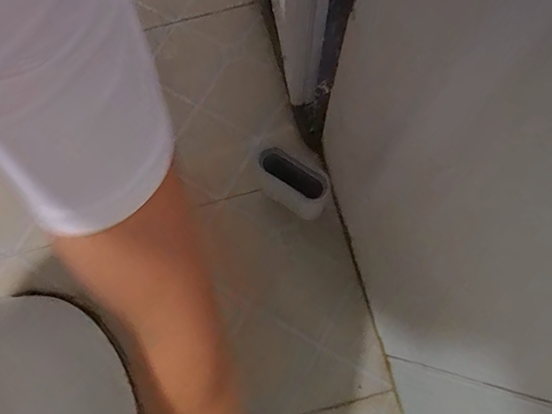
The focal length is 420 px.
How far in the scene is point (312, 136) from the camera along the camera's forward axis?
1.948ft

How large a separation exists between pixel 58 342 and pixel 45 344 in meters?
0.015

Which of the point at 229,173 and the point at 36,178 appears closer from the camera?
the point at 36,178

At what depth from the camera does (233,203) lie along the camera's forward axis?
57.2 cm

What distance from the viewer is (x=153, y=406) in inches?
19.76

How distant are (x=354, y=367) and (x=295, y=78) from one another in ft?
1.206

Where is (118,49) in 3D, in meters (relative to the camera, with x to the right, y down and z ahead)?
(-0.070, -0.069, 0.187)

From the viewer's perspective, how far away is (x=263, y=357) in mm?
532

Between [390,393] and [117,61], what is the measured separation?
0.492m

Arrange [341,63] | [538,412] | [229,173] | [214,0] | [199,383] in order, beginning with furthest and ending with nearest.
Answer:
[214,0] → [229,173] → [341,63] → [199,383] → [538,412]

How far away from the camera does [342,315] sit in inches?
21.01

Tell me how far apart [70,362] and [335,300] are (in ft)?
1.095

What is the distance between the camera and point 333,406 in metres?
0.516

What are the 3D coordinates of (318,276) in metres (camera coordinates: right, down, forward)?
(0.056, 0.092, 0.549)

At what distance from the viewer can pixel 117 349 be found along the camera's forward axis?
1.724ft

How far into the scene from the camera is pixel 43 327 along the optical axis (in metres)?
0.500

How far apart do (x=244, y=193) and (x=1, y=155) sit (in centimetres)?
39.9

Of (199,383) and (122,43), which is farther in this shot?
(199,383)

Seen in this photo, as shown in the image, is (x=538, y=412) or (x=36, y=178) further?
(x=538, y=412)

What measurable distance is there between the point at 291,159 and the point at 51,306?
352mm

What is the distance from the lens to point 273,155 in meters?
0.505

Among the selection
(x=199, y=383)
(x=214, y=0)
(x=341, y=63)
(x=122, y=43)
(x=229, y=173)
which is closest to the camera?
(x=122, y=43)

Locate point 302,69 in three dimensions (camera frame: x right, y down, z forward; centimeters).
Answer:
(3.1, -15.9, 49.3)
